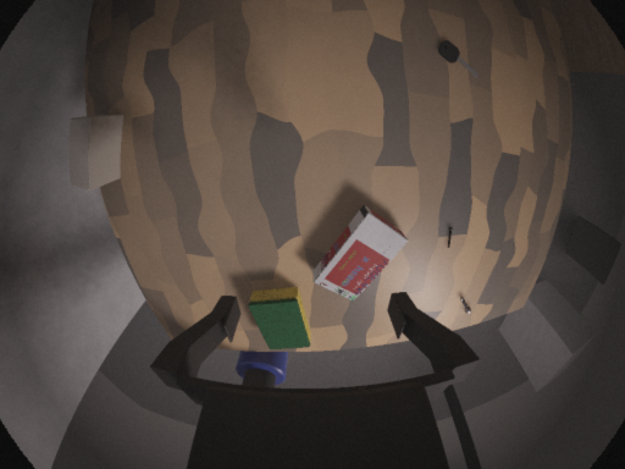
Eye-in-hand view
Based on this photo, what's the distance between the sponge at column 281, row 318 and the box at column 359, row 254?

About 120 mm

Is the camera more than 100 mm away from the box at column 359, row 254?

Yes

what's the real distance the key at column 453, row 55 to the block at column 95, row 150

About 378 mm

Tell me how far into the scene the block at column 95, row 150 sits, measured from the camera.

About 146 mm

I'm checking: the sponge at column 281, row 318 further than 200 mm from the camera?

Yes

